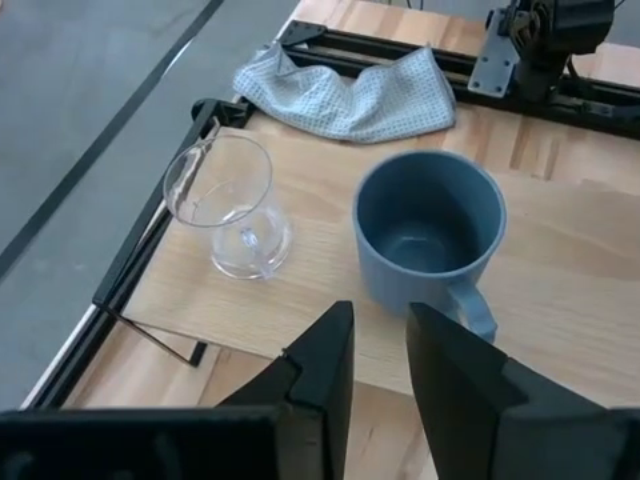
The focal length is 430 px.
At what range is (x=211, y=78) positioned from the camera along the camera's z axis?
2.01m

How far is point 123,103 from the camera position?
6.561ft

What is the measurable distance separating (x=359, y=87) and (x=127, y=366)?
447 millimetres

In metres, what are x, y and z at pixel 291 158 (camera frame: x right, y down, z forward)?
(-0.025, -0.073, 0.388)

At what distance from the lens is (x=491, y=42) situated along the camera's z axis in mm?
616

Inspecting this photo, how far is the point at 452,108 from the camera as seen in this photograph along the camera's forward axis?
0.57 metres

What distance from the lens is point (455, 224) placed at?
29.9cm

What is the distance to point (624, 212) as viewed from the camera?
0.32 m

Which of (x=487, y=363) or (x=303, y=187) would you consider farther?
(x=303, y=187)

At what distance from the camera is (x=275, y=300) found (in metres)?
0.32

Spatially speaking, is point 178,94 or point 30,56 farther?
point 30,56

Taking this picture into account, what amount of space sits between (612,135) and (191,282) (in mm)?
546

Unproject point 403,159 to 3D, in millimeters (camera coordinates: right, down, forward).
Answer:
(51, -49, 262)

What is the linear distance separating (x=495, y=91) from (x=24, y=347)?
159.5cm

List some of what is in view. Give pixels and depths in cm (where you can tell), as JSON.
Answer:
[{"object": "glass", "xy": [231, 207]}, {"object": "mug", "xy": [428, 240], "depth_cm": 32.3}]

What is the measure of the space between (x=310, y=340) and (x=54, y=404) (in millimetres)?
477

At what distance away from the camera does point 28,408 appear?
1.453 ft

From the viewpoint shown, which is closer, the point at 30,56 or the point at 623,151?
the point at 623,151
